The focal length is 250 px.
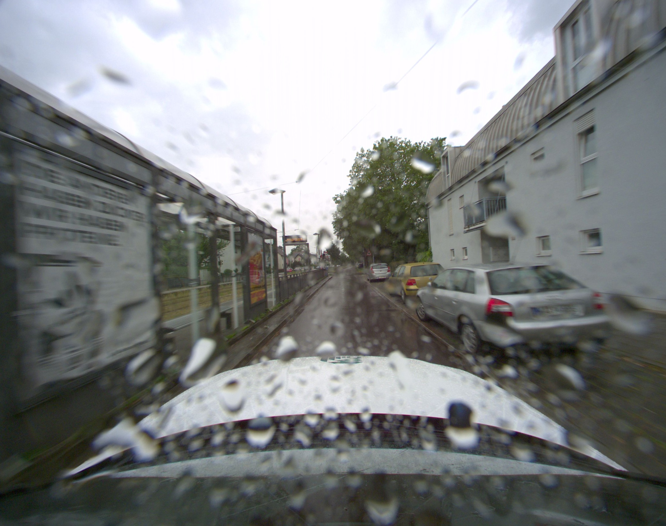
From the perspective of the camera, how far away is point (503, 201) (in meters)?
10.5

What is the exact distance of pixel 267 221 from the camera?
8.40 metres

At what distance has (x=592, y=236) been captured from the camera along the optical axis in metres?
7.10

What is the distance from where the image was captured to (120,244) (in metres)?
26.5

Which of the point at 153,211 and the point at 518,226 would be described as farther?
the point at 518,226

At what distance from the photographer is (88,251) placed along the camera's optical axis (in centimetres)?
2482

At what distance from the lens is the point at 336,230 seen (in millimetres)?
56209

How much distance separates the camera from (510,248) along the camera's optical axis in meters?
10.3

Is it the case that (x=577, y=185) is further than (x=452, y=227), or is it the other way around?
(x=452, y=227)

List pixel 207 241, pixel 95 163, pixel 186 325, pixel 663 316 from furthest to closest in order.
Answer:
pixel 663 316 → pixel 207 241 → pixel 186 325 → pixel 95 163

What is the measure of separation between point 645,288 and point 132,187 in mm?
9807

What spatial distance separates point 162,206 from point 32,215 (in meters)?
37.4

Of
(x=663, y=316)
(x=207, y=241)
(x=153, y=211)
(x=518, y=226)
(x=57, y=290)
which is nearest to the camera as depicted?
(x=153, y=211)

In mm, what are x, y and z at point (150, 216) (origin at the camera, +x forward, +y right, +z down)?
(2912, -2183, -520)

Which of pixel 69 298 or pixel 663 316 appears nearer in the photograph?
pixel 663 316

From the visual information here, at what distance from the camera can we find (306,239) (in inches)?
667

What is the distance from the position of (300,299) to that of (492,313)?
27.1 ft

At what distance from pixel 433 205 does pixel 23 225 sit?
38.3 meters

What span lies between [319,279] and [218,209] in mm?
17153

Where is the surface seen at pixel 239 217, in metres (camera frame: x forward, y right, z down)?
(5.47, -2.17, -0.95)

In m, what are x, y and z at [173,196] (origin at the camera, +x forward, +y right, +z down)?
(3.29, -2.17, -0.85)

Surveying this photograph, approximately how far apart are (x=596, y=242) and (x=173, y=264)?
116 feet

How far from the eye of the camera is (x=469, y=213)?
467 inches
